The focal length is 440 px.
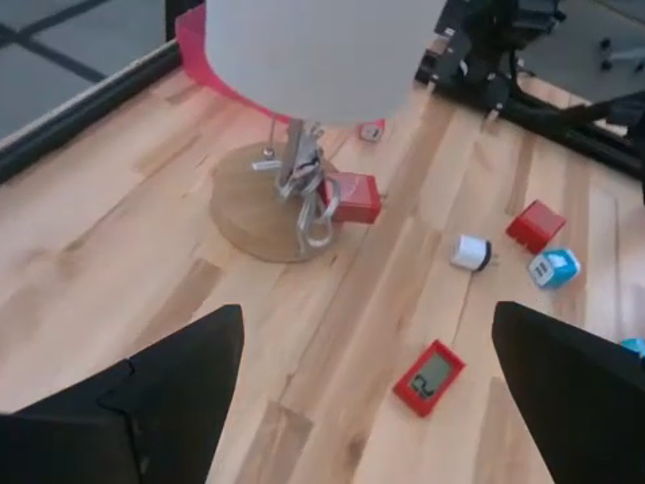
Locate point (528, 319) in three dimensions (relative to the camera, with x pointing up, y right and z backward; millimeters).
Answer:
(-16, 44, -91)

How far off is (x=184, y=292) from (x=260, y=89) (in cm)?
19.6

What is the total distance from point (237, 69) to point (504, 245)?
1.234ft

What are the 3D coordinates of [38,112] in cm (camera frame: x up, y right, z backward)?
(49.9, -109.2, -169.6)

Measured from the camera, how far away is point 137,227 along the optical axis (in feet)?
1.39

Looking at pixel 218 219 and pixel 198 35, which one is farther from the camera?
pixel 198 35

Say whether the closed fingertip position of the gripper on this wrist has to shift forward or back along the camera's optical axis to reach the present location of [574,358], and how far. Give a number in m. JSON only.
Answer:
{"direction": "back", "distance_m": 0.034}

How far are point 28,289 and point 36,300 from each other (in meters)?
0.01

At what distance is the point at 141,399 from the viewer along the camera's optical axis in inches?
2.45

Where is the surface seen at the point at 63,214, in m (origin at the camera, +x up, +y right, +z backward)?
(0.026, -0.243, -0.414)

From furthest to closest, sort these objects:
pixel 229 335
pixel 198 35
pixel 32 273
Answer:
1. pixel 198 35
2. pixel 32 273
3. pixel 229 335

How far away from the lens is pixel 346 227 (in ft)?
1.57

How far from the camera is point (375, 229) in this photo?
48.7cm

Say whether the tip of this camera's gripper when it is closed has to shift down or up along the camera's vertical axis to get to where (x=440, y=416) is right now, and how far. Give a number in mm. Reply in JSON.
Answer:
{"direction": "down", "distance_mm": 129}

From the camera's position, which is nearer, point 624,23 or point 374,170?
point 374,170

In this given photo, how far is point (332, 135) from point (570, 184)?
356mm

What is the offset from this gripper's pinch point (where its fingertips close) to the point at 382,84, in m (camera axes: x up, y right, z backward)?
(0.125, 0.027, -0.181)

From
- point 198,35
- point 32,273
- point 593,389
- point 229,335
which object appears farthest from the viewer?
point 198,35

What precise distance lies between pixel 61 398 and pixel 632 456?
0.08m

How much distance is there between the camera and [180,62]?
0.59 metres

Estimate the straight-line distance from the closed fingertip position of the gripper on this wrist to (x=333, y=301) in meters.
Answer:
0.31

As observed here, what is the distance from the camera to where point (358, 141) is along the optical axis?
57.9cm

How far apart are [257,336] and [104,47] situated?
2152mm

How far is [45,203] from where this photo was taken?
1.367ft

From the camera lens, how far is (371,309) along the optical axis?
420mm

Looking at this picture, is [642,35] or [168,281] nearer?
[168,281]

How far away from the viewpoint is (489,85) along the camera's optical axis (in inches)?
26.71
